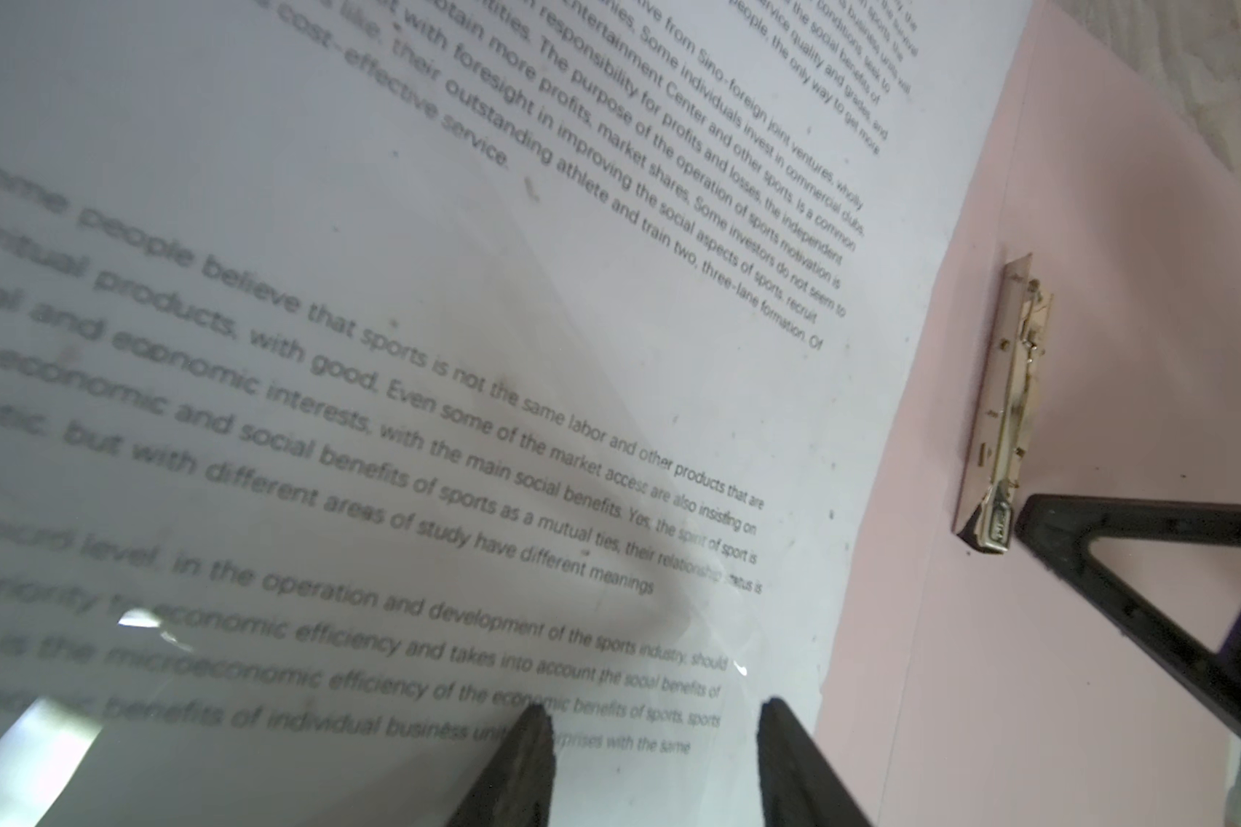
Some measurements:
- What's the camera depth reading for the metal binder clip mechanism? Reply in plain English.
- The metal binder clip mechanism sits about 16.3 centimeters away.
